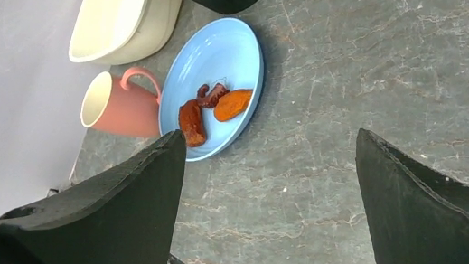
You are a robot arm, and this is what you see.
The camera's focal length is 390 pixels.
Distance from the jaw tips to the pink mug along the approach axis? Roughly is fine. Answer: 24 cm
Is it a move to the right to line the TCP up with the pink mug? Answer: no
How far should you strafe to line up with the blue plate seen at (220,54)? Roughly is fine. Answer: left 7 cm
